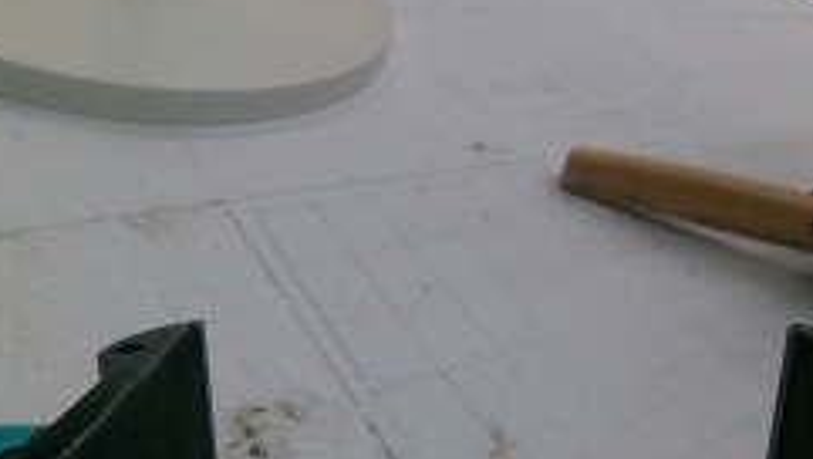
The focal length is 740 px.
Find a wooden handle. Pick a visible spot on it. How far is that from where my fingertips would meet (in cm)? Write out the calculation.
Where the fingertips would meet: pixel (484, 379), depth ~ 11.4 cm
Wooden handle: pixel (760, 210), depth ~ 26.3 cm
Ahead = object depth - fingertip depth = 26.3 - 11.4 = 14.9 cm
Right of the fingertips ~ 11.2 cm
Down from the fingertips ~ -5.1 cm
Straight-line distance = sqrt(ahead**2 + right**2 + down**2) = sqrt(14.9**2 + 11.2**2 + (-5.1)**2) = 19.3 cm
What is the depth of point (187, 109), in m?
0.238
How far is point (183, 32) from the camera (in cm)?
26.1
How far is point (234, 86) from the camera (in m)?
0.244
